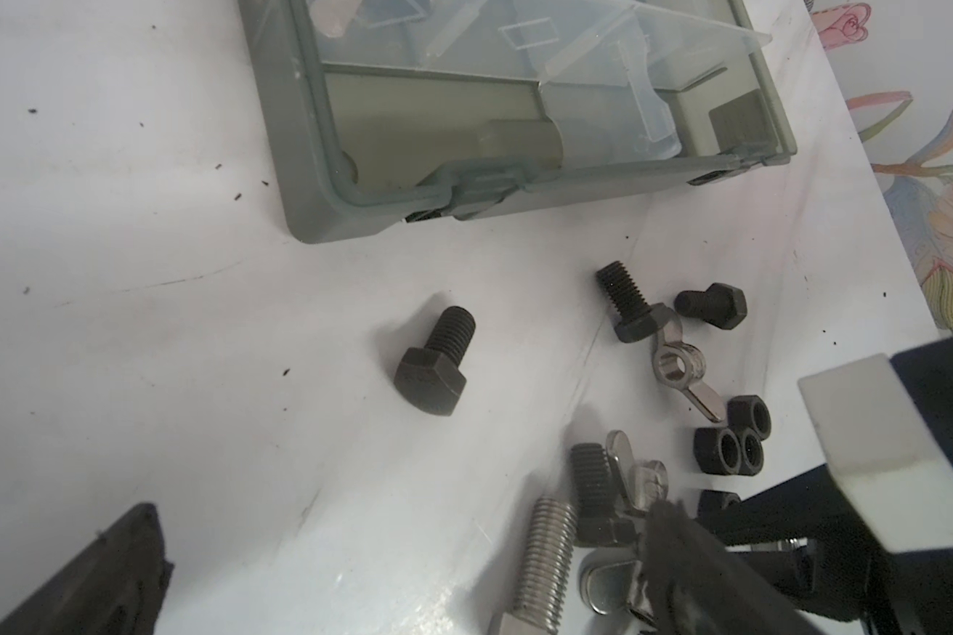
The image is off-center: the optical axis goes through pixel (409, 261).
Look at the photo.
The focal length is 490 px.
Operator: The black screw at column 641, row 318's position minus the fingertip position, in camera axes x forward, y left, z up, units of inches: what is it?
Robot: 5.1, -4.3, 0.9
